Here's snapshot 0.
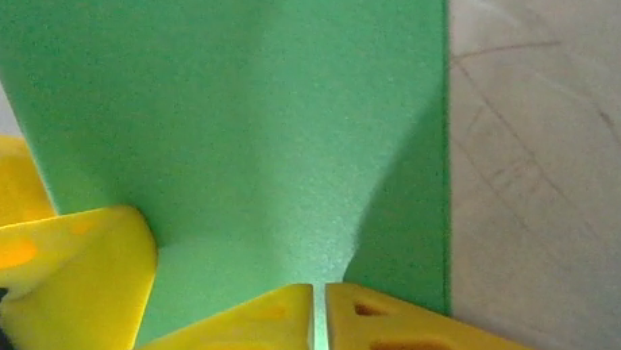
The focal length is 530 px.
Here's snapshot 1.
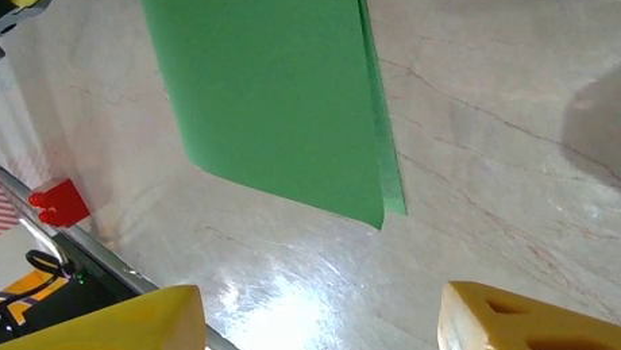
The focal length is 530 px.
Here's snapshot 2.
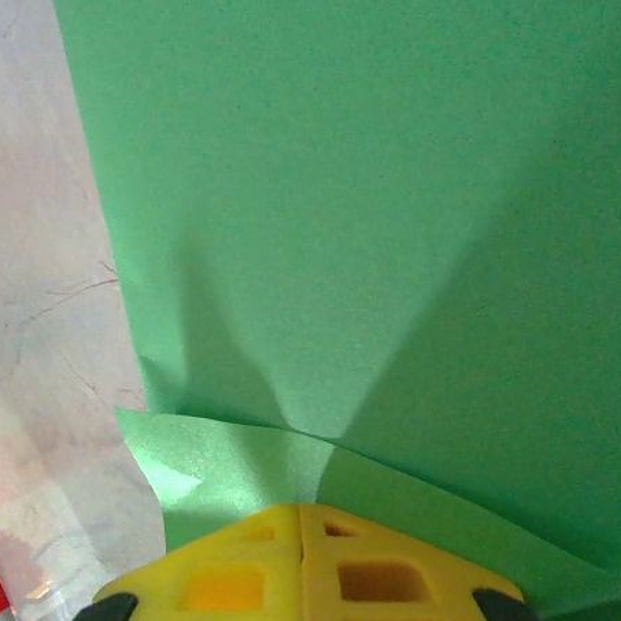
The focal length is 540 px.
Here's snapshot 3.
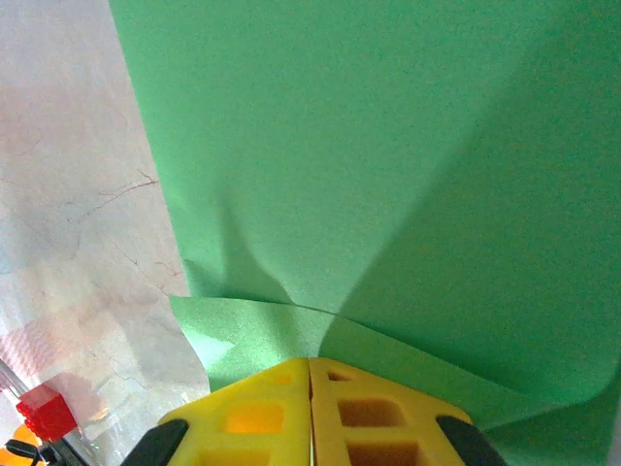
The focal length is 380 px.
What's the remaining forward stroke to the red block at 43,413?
14 centimetres
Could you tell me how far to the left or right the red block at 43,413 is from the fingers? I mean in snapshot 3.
21 centimetres left
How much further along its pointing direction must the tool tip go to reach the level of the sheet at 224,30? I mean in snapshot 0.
1 centimetre
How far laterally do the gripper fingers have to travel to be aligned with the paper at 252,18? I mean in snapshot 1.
2 centimetres left
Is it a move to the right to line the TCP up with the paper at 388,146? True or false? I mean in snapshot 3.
true
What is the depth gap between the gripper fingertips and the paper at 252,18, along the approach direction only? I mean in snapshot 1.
8 centimetres
